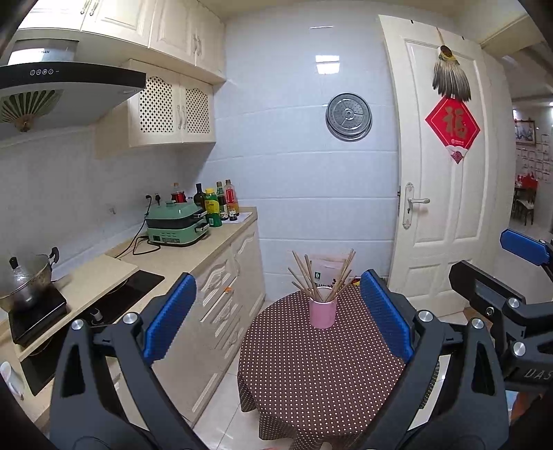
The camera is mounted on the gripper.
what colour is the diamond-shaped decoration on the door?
red
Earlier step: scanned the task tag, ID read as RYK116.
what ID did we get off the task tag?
The task tag ID was RYK116.
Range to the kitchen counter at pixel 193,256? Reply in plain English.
It's about 90.2 centimetres away.
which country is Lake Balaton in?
Lake Balaton is in Hungary.
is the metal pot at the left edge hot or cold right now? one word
Unknown
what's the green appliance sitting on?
the kitchen counter
